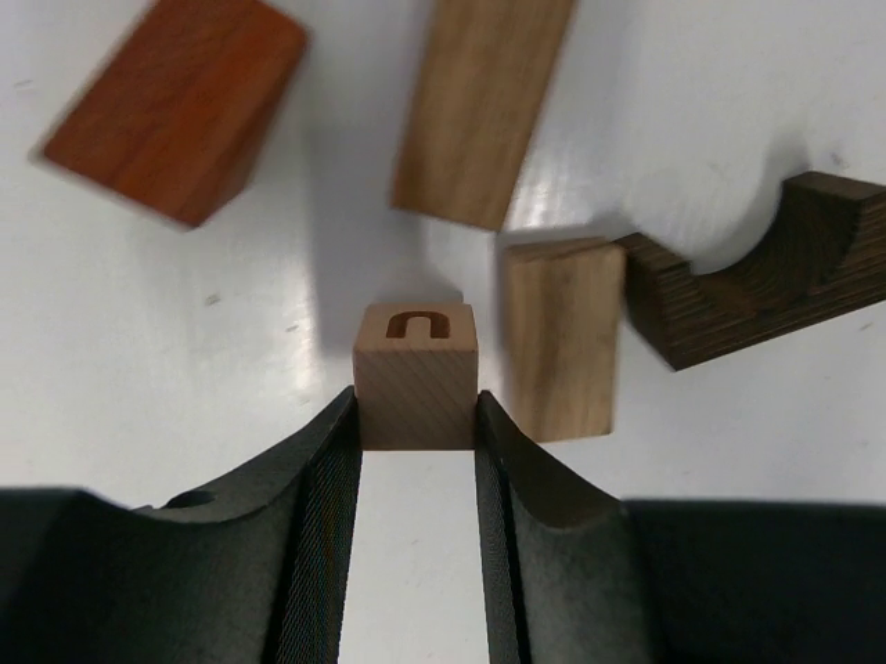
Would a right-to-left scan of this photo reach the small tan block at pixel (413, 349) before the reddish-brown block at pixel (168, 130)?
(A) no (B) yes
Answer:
(B) yes
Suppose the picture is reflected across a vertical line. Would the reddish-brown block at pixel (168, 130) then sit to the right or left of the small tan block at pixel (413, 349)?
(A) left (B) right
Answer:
(B) right
